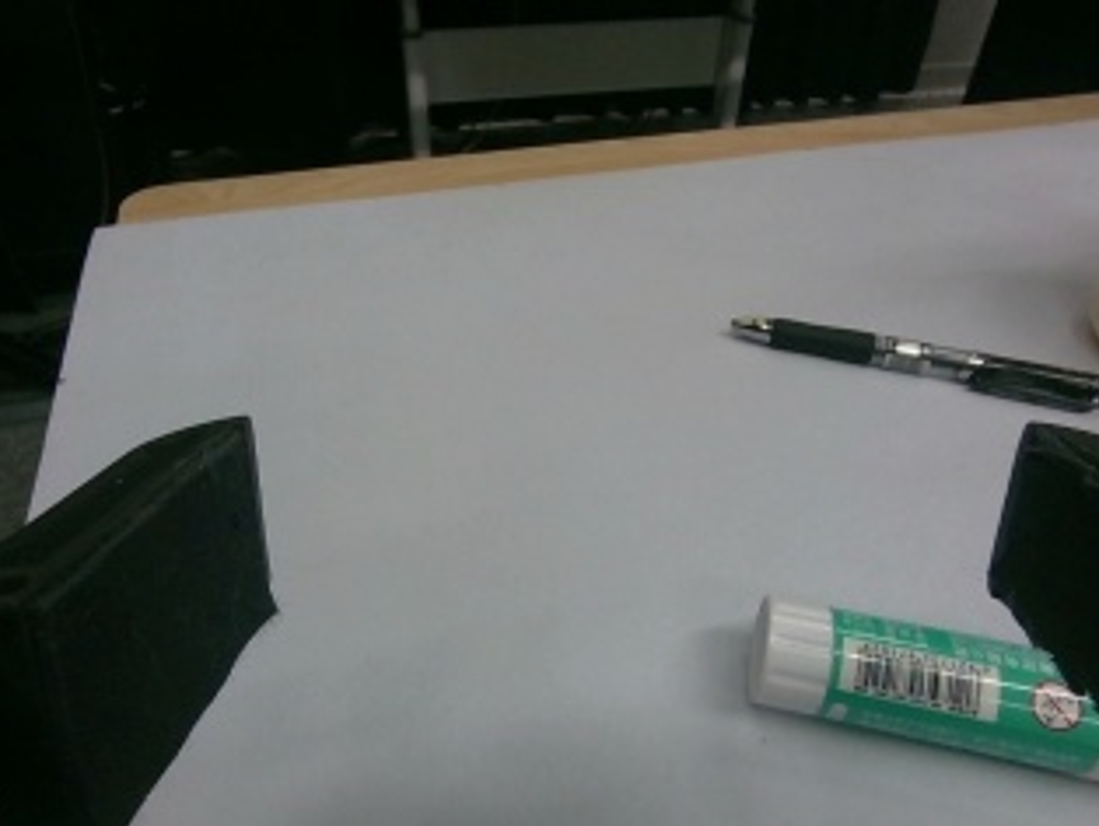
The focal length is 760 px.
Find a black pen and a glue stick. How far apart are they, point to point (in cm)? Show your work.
Black pen: at (1065, 390), depth ≈ 27.4 cm
Glue stick: at (957, 691), depth ≈ 16.2 cm
Difference across the image ≈ 12.0 cm
Depth difference = 27.4 - 16.2 = 11.2 cm
Straight-line distance = sqrt(difference across the image^2 + depth difference^2) = sqrt(12.0^2 + 11.2^2) = 16.4 cm
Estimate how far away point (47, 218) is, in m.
1.248
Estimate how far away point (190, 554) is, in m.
0.074
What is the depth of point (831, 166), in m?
0.451
